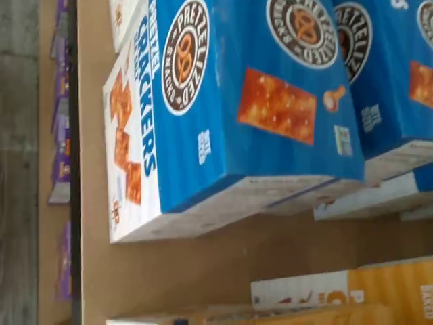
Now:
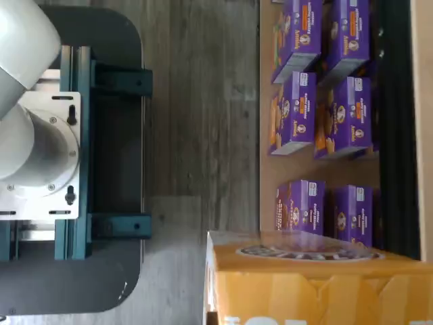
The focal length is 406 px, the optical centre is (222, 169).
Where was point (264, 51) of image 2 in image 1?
[43, 101]
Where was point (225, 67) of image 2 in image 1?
[3, 117]
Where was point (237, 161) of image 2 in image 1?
[15, 215]
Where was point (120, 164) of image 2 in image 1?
out of view
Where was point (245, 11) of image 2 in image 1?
[26, 65]
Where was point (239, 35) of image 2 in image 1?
[20, 87]
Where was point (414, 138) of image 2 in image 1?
[79, 133]
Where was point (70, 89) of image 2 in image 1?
out of view
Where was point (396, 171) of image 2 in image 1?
[74, 168]
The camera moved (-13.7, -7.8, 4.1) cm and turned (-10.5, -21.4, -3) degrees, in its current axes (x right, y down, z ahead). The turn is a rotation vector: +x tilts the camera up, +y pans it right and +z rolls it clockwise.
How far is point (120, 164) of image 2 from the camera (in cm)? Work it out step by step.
In image 1: out of view, so can't triangulate
Depth by eye: about 68.5 cm
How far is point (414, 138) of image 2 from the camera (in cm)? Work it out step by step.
In image 1: (79, 133)
Lens distortion: small
Without the rotation = (79, 133) rotated by (10.5, 21.4, 3) degrees = (238, 56)
Disparity in x = 238 - 414 = -176 px
Pixels from centre = 238 - 222 = 16 px
Depth = (focal length * move right - pixels from centre * move ahead) / disparity = (406 * (-13.7) - 16 * 4.1) / (-176) = (-5562.2 - 65.6) / (-176) = -5627.8 / (-176) = 32.0 cm
